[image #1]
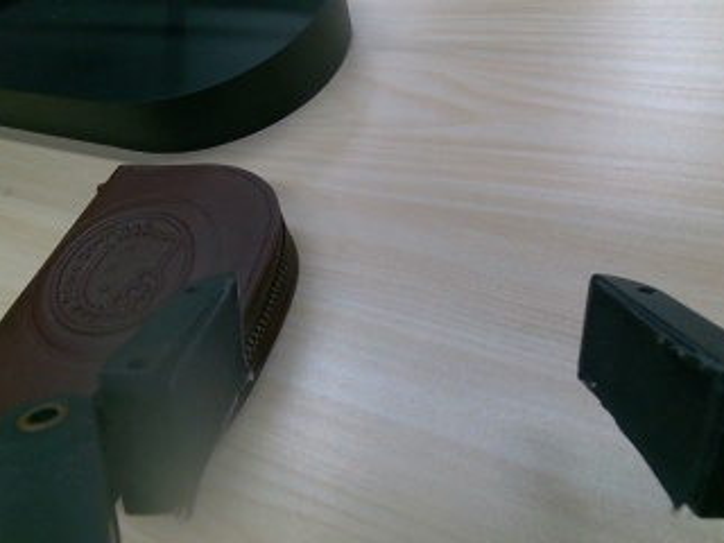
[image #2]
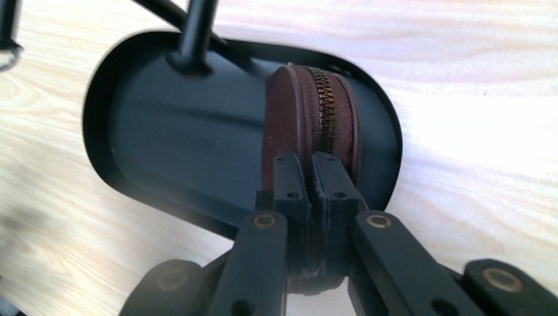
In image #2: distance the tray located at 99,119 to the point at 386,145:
28.3 centimetres
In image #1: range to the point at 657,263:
15.7 centimetres
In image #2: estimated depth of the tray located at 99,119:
29.8 centimetres
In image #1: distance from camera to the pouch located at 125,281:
15.6 centimetres
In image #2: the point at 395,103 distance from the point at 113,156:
27.9 centimetres
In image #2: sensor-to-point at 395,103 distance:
21.1 centimetres
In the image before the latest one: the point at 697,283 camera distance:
15.1 centimetres
